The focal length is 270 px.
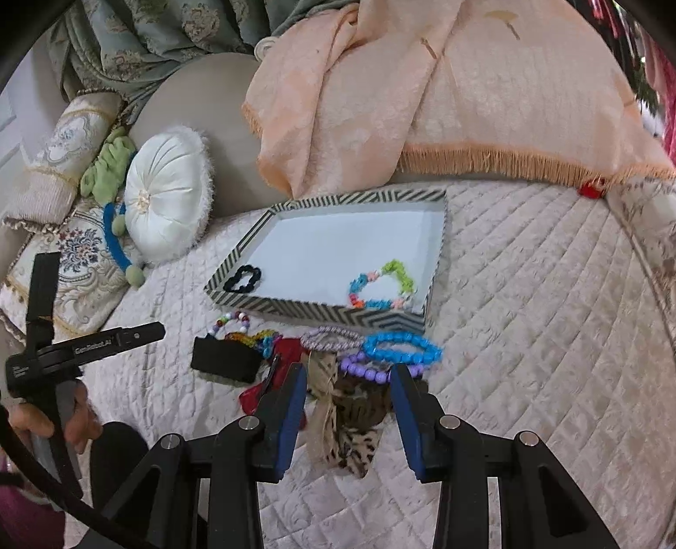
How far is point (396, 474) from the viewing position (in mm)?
161

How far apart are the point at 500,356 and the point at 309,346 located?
178 millimetres

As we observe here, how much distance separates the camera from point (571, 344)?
18.0cm

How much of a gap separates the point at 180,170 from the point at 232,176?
0.153m

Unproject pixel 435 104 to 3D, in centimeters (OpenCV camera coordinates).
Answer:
(15.7, -28.7, 36.4)

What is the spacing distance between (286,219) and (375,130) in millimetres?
243

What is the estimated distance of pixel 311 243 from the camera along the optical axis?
431 mm

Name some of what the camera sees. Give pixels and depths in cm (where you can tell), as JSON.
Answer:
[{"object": "pastel bead bracelet", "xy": [383, 286]}, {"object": "lilac scrunchie", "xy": [331, 338]}, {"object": "black scrunchie", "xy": [244, 279], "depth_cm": 42.5}, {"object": "black band", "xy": [224, 360]}, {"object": "round white cushion", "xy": [167, 211], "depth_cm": 56.6}, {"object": "peach fringed throw", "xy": [429, 102], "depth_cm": 36.5}]

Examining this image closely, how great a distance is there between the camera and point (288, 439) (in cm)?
7.3

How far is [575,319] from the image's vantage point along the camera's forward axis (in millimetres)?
194

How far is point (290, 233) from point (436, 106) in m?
0.343

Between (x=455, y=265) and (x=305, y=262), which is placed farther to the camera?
(x=305, y=262)

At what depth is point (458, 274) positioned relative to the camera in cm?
29.3

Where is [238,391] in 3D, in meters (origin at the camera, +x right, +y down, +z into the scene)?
(-0.114, 0.129, 0.269)

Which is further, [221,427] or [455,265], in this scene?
[455,265]

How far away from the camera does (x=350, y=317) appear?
274mm

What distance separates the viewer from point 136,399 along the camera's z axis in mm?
313

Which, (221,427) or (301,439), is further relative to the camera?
(221,427)
